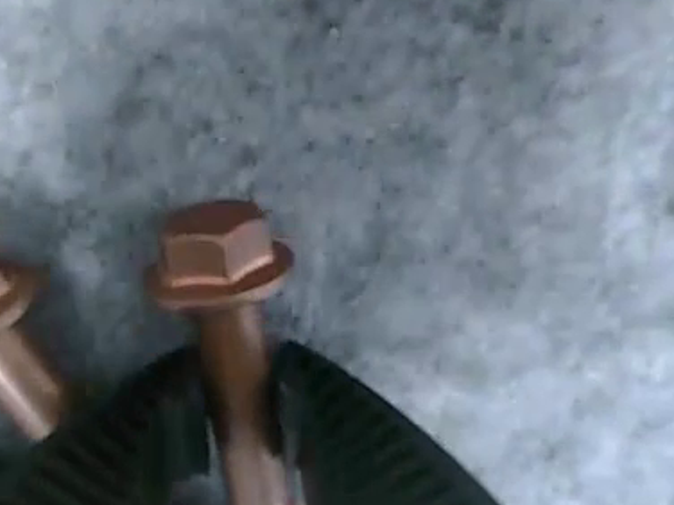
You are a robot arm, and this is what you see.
Depth estimate for pixel (199, 371), please. A rough figure will do.
Close to 4 inches.
What depth does the camera see pixel (17, 271) at? A rough figure will do.
Close to 4 inches.
Give an estimate of the distance between pixel (354, 450) and pixel (456, 149). A rough figure will do.
approx 2 inches
Report the point-to-point distance between the copper bolt @ (221, 256) and pixel (17, 271). A rough figure will do.
Best guess: 1 inch.
